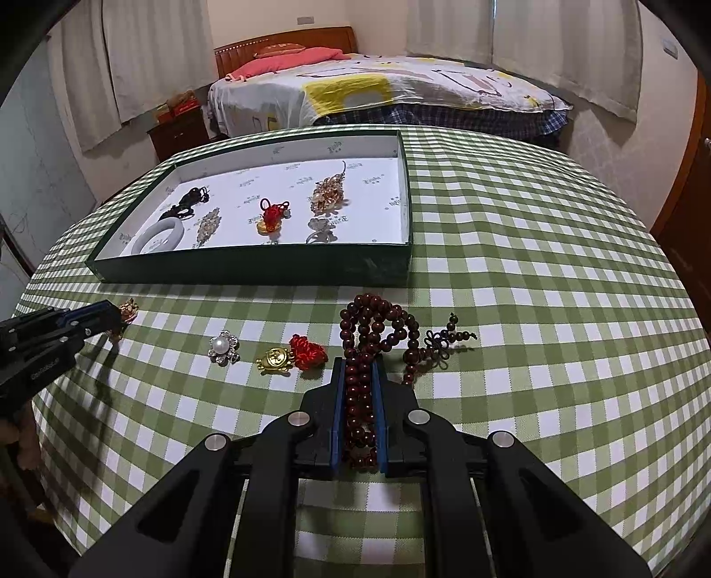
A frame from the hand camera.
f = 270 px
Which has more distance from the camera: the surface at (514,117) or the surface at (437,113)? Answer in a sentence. Measured from the camera, the farther of the surface at (437,113) and the surface at (514,117) is the surface at (514,117).
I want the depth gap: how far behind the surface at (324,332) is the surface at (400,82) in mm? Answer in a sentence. The surface at (400,82) is more remote from the camera than the surface at (324,332) by 357 millimeters.
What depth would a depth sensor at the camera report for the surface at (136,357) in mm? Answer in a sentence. The surface at (136,357) appears at a camera distance of 149 millimeters.
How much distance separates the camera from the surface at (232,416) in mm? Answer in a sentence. The distance from the camera to the surface at (232,416) is 125 millimeters.
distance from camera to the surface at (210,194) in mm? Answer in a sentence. The z-distance from the camera to the surface at (210,194) is 281 millimeters.
